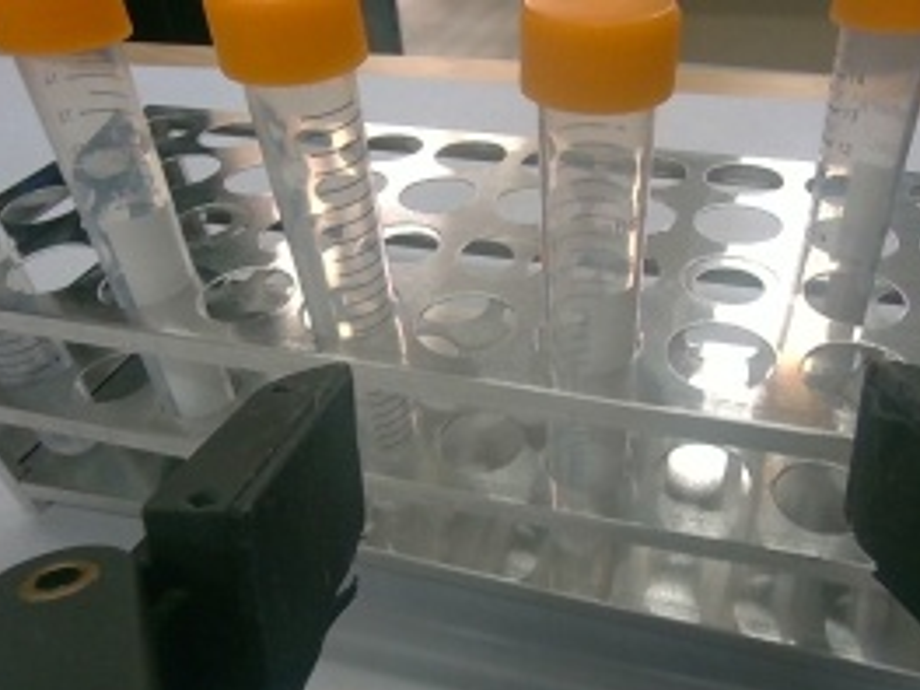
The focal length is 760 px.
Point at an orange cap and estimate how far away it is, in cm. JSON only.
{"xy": [599, 43], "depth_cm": 9.2}
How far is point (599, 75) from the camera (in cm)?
9.5
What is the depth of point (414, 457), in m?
0.154
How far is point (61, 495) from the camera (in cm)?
19.7
